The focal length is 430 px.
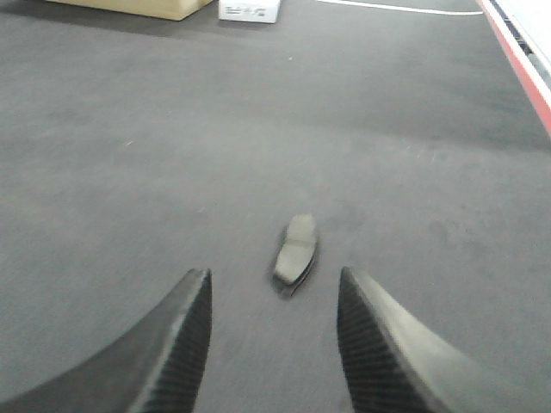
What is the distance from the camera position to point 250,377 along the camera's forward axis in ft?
1.094

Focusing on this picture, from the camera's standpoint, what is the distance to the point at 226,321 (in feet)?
1.222

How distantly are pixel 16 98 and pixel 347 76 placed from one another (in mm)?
582

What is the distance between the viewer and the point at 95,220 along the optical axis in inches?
18.79

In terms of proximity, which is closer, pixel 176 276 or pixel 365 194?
pixel 176 276

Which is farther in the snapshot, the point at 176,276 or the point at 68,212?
the point at 68,212

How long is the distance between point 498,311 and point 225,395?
0.264m

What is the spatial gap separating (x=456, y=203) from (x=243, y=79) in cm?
45.2

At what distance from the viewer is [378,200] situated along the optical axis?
521mm

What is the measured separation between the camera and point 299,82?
802mm

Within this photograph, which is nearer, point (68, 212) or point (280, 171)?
point (68, 212)

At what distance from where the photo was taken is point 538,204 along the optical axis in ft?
1.766

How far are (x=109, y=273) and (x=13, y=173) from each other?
229 millimetres

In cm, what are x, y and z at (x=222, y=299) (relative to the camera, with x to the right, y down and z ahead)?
(-4.8, 9.8, 39.0)

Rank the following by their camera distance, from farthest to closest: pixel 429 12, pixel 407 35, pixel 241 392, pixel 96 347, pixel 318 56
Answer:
pixel 429 12 > pixel 407 35 > pixel 318 56 > pixel 96 347 > pixel 241 392

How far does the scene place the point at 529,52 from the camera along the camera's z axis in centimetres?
103.3

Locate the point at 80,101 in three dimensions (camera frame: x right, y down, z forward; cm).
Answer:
(-31.6, -15.0, 69.6)

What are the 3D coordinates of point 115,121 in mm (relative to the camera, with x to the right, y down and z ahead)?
(-242, -108, 649)

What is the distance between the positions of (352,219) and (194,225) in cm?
18.0

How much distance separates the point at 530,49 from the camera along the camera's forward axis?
3.397 feet

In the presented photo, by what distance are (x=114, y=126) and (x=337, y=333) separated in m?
0.588

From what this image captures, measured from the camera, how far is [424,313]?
39.6 cm

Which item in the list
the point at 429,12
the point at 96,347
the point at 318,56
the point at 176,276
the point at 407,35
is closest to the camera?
the point at 96,347
